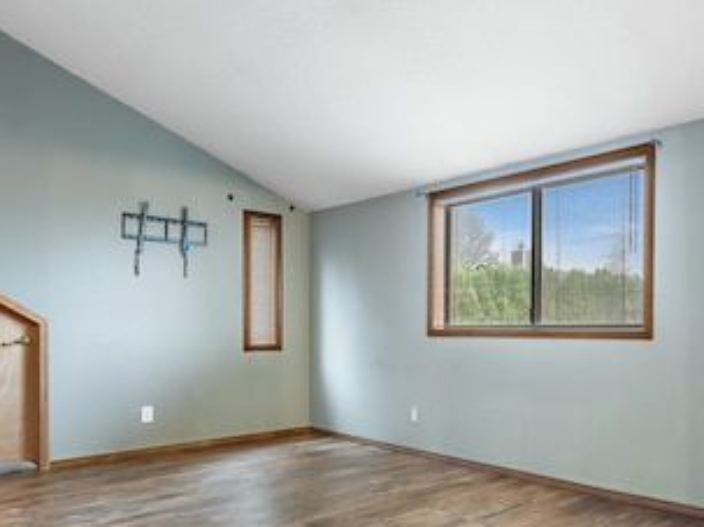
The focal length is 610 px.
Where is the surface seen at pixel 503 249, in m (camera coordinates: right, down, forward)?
(1.13, -0.10, 4.40)

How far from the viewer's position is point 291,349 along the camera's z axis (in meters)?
6.03

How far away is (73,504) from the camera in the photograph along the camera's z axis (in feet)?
12.4

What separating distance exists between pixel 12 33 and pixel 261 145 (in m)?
1.69

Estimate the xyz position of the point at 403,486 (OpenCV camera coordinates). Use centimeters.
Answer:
(34, 145, 382)

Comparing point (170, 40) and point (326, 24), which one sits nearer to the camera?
point (326, 24)

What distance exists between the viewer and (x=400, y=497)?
11.7 feet

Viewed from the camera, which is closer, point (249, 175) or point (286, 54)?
point (286, 54)

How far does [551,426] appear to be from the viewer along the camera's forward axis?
3747 mm

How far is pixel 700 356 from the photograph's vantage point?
116 inches

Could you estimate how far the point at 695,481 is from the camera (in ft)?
9.43

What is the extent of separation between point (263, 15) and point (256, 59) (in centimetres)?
45

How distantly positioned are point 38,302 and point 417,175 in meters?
2.85

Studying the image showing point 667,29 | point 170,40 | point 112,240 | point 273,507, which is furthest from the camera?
point 112,240

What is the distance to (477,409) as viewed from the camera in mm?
4314

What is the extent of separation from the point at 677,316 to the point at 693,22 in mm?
1465

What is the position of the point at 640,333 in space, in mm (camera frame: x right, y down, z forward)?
(1671, 397, 3257)

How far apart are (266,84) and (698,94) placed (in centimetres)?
267

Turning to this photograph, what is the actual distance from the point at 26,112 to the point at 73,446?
7.86 ft

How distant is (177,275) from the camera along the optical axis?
5459 millimetres

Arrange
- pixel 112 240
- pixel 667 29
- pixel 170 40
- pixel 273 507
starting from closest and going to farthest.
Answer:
pixel 667 29 < pixel 273 507 < pixel 170 40 < pixel 112 240

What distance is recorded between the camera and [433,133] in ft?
13.6

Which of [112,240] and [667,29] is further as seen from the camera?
[112,240]
